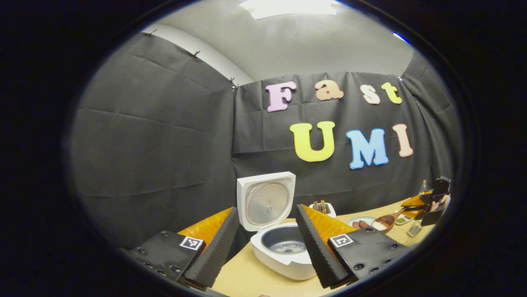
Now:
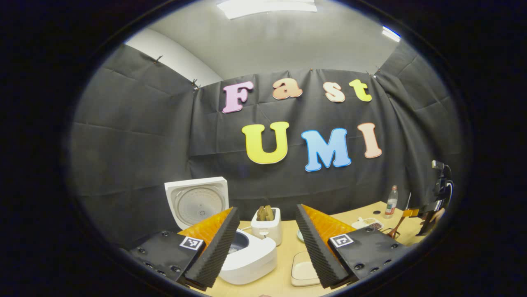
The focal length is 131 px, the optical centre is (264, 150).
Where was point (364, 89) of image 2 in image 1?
[395, 92]
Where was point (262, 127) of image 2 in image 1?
[309, 126]
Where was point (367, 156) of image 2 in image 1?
[401, 155]
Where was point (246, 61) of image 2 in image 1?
[275, 62]
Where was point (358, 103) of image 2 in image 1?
[391, 105]
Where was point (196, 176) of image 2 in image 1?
[240, 173]
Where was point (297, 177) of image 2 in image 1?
[342, 174]
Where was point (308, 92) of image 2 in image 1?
[348, 94]
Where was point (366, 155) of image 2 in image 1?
[400, 154]
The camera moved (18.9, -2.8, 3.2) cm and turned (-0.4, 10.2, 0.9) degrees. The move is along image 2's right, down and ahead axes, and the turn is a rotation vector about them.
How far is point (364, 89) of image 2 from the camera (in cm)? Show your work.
In image 1: (395, 92)
Lens distortion: too large to triangulate
Depth ≈ 85.7 cm
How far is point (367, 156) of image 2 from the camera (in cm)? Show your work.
In image 1: (401, 155)
Lens distortion: too large to triangulate
Depth ≈ 78.9 cm
